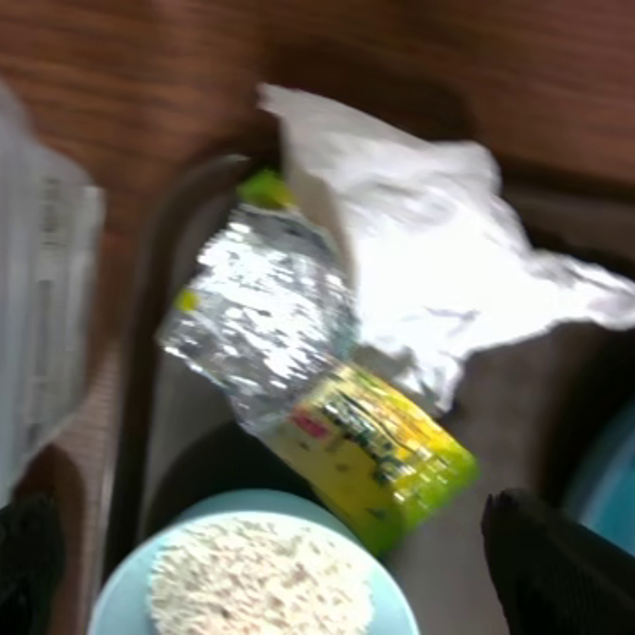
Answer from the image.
Q: What's the end-effector-frame vertical offset between the gripper's line and the light blue cup at (129, 582)?
A: down 11.7 cm
Q: aligned with the white tissue at (459, 290) within 4.6 cm? True or false?
A: false
Q: In a straight line, how far is the silver wrapper at (258, 325) from the fingertips?
A: around 12.6 cm
Q: How far apart sideways are the gripper tips and the light blue cup at (129, 582), and in what direction?
A: left 5.4 cm
Q: How far from the camera would you say the white tissue at (459, 290) is?
A: around 21.5 cm
